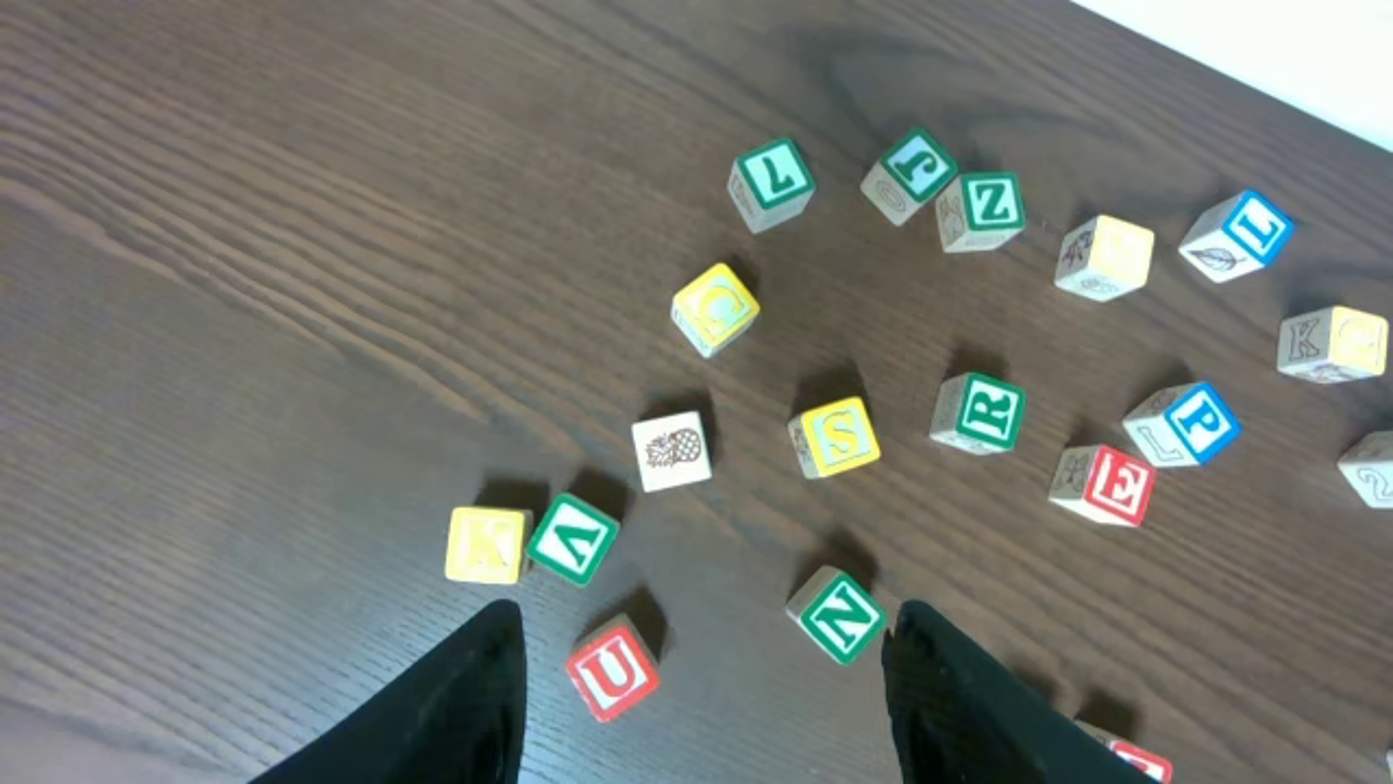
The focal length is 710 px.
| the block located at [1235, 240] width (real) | 4.0cm |
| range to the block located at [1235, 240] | 35.0cm |
